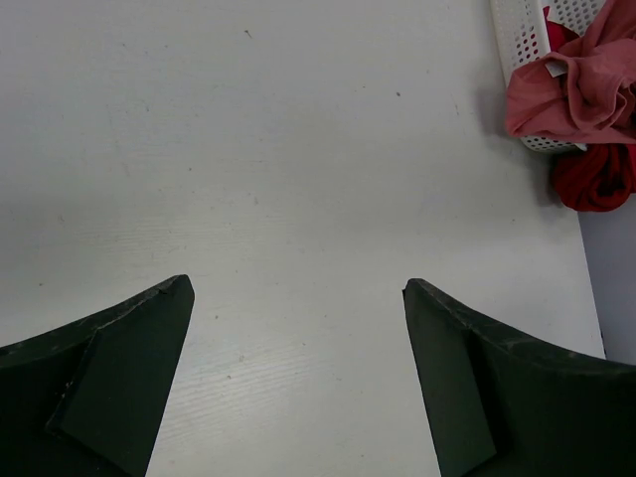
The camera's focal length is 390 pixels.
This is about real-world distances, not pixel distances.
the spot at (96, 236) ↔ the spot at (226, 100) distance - 17.6 centimetres.
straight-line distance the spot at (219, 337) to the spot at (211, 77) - 25.0 centimetres.
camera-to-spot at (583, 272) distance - 67.5 centimetres.
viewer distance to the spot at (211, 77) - 38.0 centimetres.
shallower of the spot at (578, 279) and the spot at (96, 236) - The spot at (96, 236).
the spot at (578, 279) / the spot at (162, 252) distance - 67.5 centimetres.
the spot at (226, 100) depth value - 38.4 centimetres.
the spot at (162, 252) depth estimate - 33.8 centimetres.
